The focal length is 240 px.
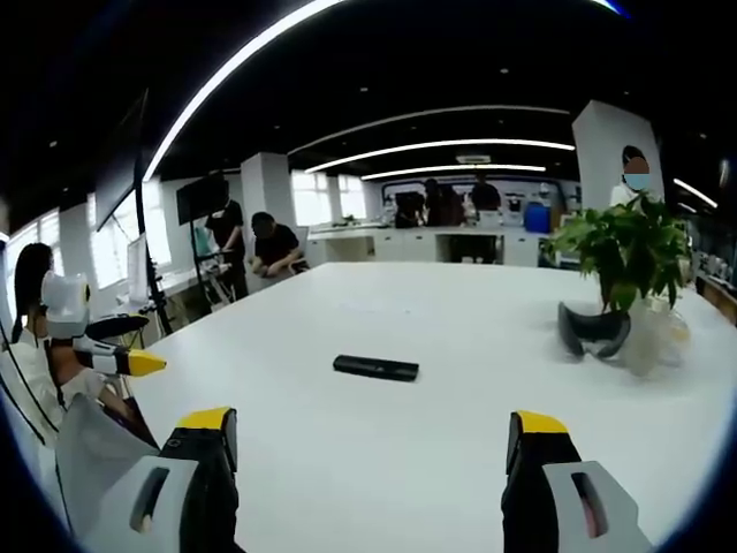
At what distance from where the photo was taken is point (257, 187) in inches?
127.57

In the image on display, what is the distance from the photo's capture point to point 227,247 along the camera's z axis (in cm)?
212.4

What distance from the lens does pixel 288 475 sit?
0.692 ft

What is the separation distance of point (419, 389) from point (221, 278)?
2.243 m

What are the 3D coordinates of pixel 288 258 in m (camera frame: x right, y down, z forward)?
(-0.743, -0.322, 2.105)

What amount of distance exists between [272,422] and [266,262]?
1.981 meters

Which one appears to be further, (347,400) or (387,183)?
(387,183)

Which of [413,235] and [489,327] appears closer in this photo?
[489,327]

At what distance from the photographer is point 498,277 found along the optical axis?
32.10 inches

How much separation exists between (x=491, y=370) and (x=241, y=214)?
2.644m

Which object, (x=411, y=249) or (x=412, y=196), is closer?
(x=411, y=249)

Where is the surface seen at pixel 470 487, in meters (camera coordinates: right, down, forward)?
(0.103, 0.200, 0.175)

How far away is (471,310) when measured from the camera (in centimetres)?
58.2

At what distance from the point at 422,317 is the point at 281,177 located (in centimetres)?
379.2

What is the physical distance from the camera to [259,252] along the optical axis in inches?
80.26

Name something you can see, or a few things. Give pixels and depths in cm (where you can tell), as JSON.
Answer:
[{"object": "black remote control", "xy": [375, 368], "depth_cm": 39.3}, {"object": "potted plant", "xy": [628, 259]}]

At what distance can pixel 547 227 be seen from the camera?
207.1 cm

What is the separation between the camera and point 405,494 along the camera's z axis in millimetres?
183
